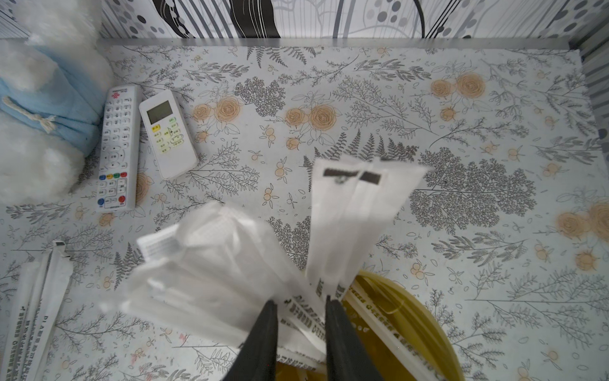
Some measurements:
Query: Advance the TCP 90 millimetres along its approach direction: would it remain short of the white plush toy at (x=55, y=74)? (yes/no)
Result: yes
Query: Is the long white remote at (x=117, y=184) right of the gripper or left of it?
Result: left
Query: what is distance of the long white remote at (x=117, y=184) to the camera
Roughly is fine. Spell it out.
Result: two hundred ninety-four millimetres
